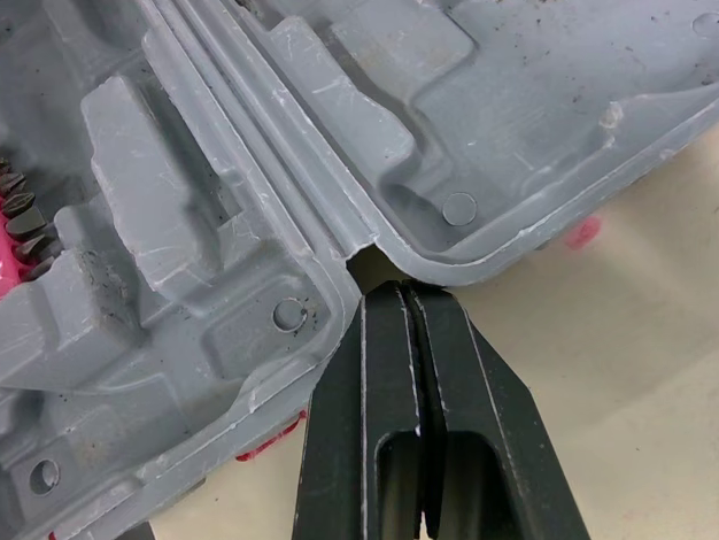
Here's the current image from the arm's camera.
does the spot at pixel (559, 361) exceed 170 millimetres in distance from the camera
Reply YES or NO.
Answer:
NO.
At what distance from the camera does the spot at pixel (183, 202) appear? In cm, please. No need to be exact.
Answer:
Approximately 11 centimetres.
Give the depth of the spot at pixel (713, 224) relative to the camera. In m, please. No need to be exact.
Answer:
Close to 0.09 metres.
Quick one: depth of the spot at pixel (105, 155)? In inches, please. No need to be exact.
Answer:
Close to 5 inches.
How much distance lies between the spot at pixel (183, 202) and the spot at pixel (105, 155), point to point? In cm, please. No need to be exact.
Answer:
Somewhere around 3 centimetres.
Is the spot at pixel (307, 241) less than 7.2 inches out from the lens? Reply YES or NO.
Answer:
YES.
